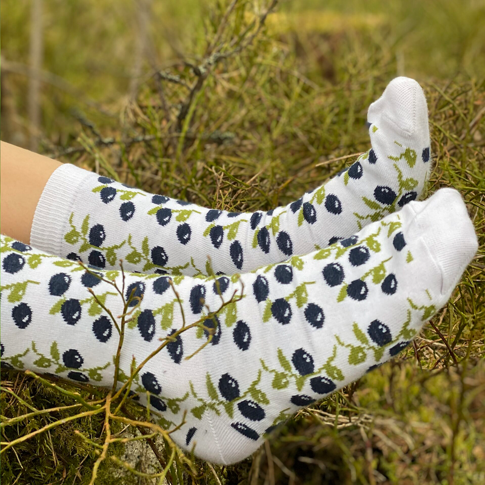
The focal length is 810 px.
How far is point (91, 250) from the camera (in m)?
0.62
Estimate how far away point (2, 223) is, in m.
0.61
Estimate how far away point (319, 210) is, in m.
0.59
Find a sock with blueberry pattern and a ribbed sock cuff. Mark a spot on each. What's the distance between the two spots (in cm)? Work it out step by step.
Sock with blueberry pattern: pixel (236, 235), depth ≈ 60.4 cm
Ribbed sock cuff: pixel (56, 207), depth ≈ 60.9 cm
Gap in the image plane ≈ 13.7 cm
Depth gap = 60.9 − 60.4 = 0.5 cm
Straight-line distance = √(gap in the image plane² + depth gap²) = √(13.7² + 0.5²) = 13.7 cm
